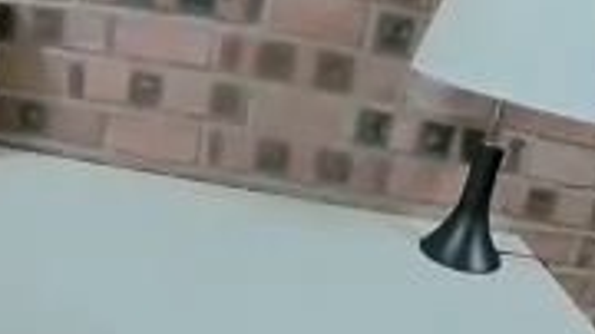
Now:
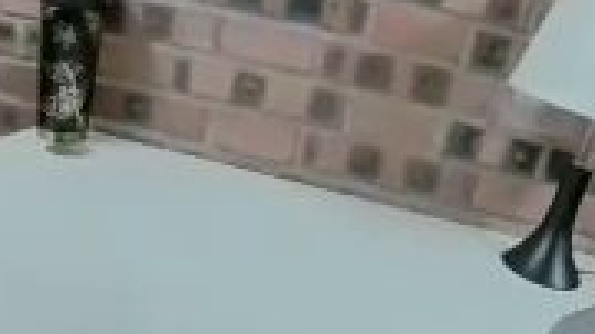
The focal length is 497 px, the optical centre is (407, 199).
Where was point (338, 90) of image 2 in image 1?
[239, 84]
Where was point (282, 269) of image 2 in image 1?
[183, 278]
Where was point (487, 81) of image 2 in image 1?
[393, 63]
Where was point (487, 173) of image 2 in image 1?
[400, 159]
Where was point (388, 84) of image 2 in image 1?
[290, 74]
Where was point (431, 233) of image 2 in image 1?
[344, 225]
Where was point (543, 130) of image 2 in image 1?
[454, 111]
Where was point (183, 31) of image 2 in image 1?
[74, 33]
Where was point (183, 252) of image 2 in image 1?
[77, 270]
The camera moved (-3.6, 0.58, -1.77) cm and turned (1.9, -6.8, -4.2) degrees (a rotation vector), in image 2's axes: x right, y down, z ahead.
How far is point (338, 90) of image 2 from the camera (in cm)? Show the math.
Match in image 1: (239, 84)
Lens distortion: too large to triangulate
Estimated depth ≈ 63.8 cm
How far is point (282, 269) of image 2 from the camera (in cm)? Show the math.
Match in image 1: (183, 278)
Lens distortion: too large to triangulate
Estimated depth ≈ 44.5 cm
